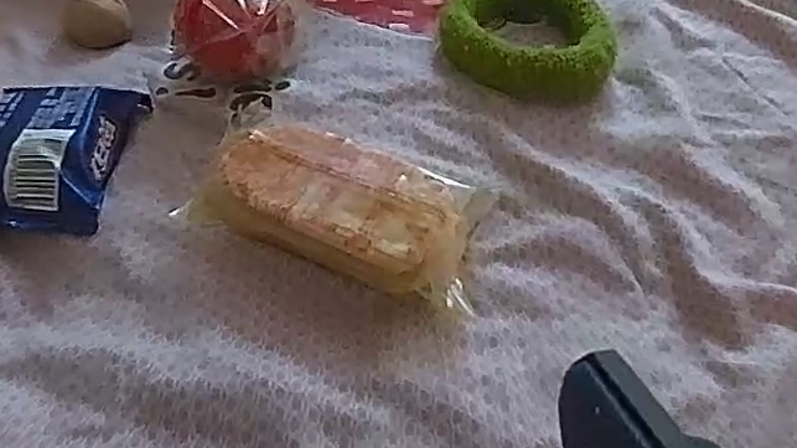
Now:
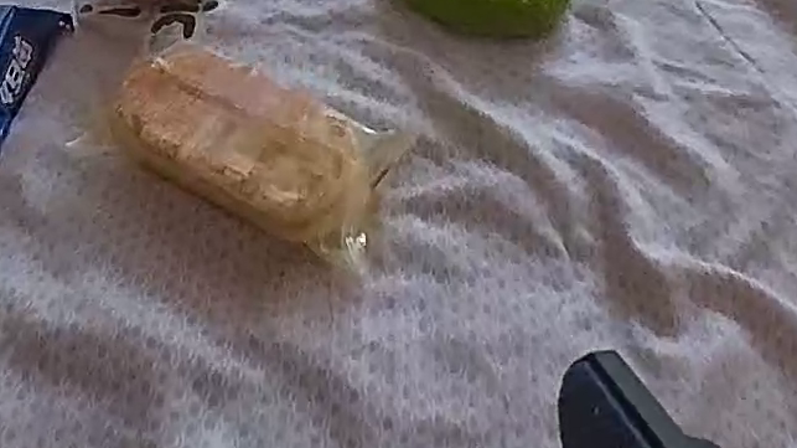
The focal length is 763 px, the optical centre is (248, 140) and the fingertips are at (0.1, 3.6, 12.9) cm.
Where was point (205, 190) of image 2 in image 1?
[312, 251]
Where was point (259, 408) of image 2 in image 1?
[387, 446]
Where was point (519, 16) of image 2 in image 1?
[575, 80]
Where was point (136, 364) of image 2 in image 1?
[267, 414]
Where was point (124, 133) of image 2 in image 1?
[226, 203]
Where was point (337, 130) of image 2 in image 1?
[435, 188]
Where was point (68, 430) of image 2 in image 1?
out of view
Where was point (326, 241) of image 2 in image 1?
[430, 289]
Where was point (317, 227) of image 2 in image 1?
[422, 277]
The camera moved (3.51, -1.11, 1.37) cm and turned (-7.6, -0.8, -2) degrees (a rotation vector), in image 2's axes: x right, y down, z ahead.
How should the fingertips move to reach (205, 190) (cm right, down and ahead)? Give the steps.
Match in image 1: (312, 251)
Lens distortion: small
With the camera's turn undone = (312, 251) rotated by (7.6, 0.8, 2) degrees = (320, 151)
Disparity in x = 320 − 205 = 115 px
Pixels from centre = 320 − 248 = 72 px
Depth = (focal length × move right − pixels from centre × move ahead) / disparity = (763 × 3.51 − 72 × 1.37) / 115 = (2678.13 − 98.64) / 115 = 2579.49 / 115 = 22.4 cm
Right of the camera = (x − centre x) × depth / focal length = (205 − 248) × 22.4 / 763 = -1.3 cm
Down from the camera = (y − centre y) × depth / focal length = (190 − 140) × 22.4 / 763 = 1.5 cm
Offset = (right, down, depth) − fingertips = (-1.3, 1.5, 22.4) − (0.1, 3.6, 12.9) = (-1.4, -2.1, 9.5) cm
Between the fingers? no
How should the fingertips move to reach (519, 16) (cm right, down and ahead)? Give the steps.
Match in image 1: (575, 80)
Lens distortion: too large to triangulate
Estimated depth ≈ 25.1 cm
Right of the camera ≈ 9.4 cm
Down from the camera ≈ -4.3 cm
Offset = (right, down, depth) − fingertips = (9.4, -4.3, 25.1) − (0.1, 3.6, 12.9) = (9.3, -7.9, 12.2) cm
Between the fingers? no
